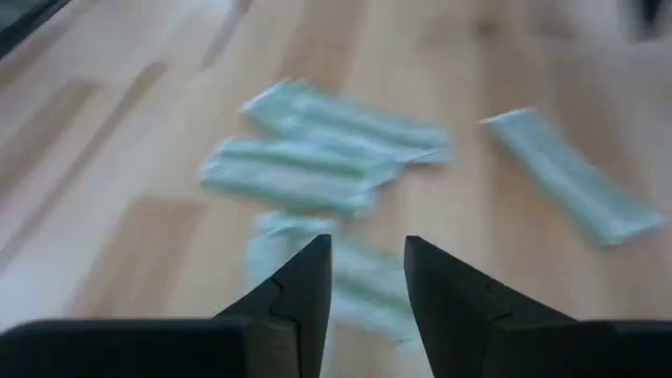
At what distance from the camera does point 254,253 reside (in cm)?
15.3

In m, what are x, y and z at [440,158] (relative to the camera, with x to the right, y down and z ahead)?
(0.057, -0.018, 0.187)

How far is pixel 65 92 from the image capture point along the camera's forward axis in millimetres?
209

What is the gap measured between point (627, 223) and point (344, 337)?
146 mm

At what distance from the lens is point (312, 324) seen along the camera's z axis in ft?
0.232

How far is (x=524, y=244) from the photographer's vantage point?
160 millimetres

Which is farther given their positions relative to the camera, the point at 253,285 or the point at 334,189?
the point at 334,189

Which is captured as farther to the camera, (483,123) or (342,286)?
(483,123)

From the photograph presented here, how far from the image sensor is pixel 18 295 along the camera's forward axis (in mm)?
141

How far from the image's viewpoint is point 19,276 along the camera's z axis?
146 mm

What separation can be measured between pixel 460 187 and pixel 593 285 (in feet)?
0.234

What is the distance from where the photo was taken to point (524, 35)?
25.6cm

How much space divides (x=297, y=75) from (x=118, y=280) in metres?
0.154

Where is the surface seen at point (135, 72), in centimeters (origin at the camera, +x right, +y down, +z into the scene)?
(-13.1, -7.7, 22.2)

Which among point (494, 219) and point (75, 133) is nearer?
point (494, 219)

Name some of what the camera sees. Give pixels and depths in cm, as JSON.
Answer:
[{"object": "strips", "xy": [316, 158], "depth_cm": 17.8}]

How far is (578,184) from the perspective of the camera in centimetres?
17.9

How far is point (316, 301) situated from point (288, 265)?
1.2 centimetres
